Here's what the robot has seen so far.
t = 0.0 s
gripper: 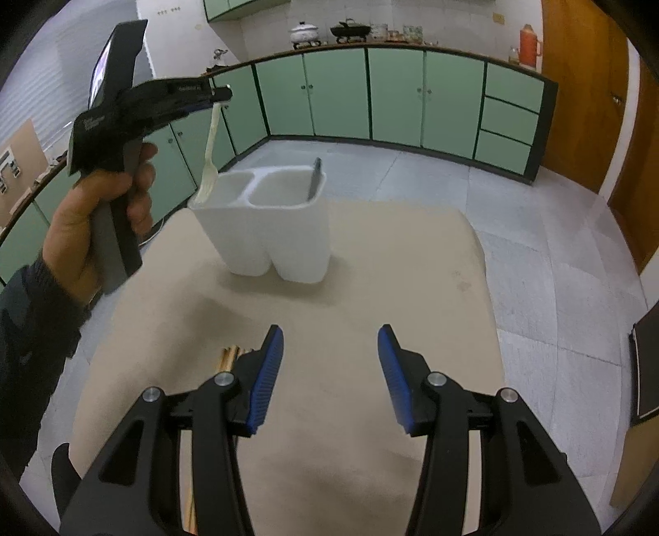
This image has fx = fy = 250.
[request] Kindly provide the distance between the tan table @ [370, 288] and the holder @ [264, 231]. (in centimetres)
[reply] 14.0
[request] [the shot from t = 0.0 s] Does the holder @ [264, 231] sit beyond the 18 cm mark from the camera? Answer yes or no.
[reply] Yes.
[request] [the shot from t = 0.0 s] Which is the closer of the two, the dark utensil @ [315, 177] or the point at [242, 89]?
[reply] dark utensil @ [315, 177]
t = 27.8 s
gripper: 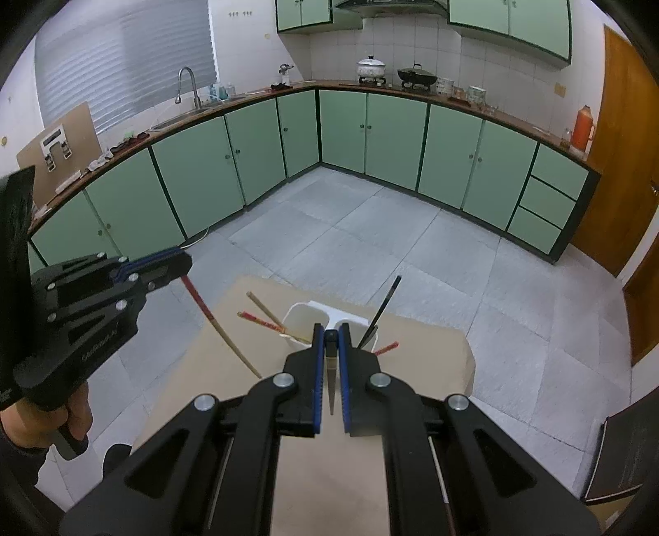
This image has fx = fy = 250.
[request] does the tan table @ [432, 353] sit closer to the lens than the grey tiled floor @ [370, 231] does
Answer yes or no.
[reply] Yes.
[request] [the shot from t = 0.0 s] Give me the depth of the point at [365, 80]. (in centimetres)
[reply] 129.1
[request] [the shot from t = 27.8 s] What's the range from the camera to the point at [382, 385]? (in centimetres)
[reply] 7.6
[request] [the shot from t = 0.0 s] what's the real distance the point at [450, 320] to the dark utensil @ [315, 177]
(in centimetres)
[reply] 21.5
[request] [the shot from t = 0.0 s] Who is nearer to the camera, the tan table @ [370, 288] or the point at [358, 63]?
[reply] tan table @ [370, 288]
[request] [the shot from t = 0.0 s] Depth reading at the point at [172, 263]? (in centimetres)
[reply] 36.6
